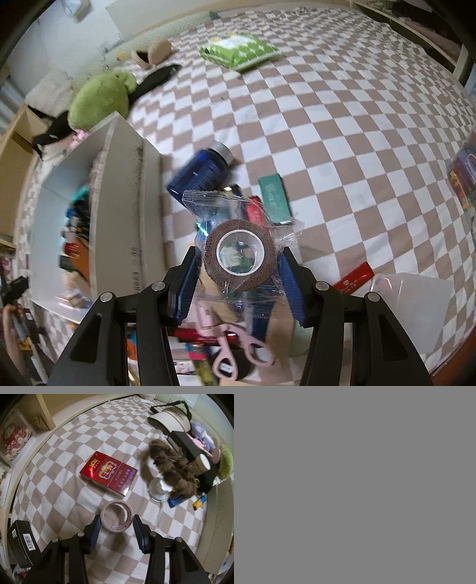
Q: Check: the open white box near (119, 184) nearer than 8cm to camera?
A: nope
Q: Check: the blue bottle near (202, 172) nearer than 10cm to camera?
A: nope
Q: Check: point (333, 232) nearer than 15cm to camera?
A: nope
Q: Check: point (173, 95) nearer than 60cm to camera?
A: yep
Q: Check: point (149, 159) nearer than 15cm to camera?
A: nope
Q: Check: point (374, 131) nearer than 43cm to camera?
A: yep
